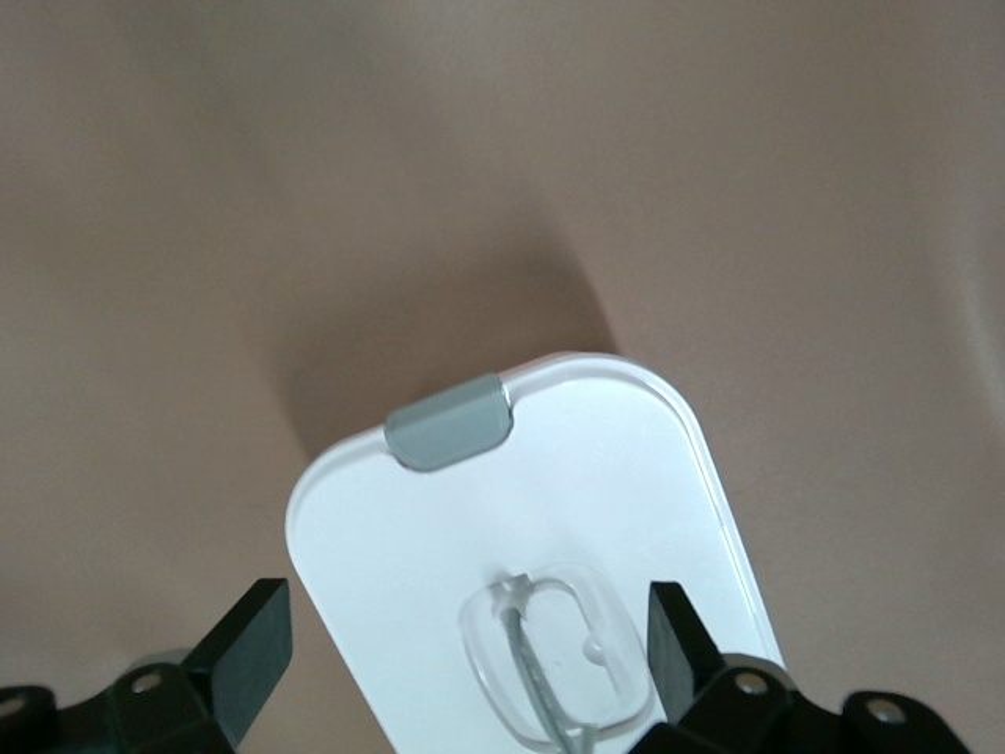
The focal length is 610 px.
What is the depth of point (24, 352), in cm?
47.2
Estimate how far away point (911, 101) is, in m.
0.404
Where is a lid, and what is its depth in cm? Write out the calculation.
Pixel: (479, 541)
Opposite edges: (339, 647), (725, 499)
Size in pixels = √((725 − 339)² + (647 − 499)²) = 413 px
Physical size ≈ 23.7 cm
Distance from the camera = focal length × physical size / size in pixels = 610 × 23.7 / 413 = 35.0 cm
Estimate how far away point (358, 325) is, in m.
0.458
